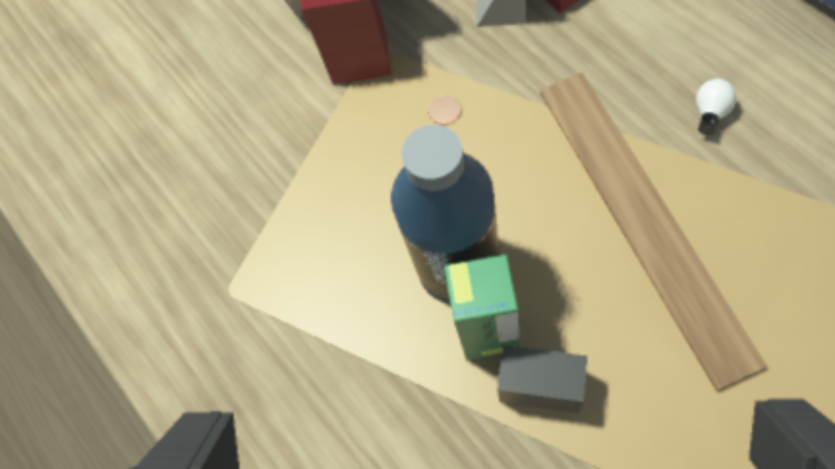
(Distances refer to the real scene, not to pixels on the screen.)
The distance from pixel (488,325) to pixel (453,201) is 0.078 metres.
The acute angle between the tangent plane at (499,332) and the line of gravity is 0°.
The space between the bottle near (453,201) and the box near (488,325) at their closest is 0.005 metres.
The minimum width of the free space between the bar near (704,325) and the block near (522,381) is 0.067 metres.
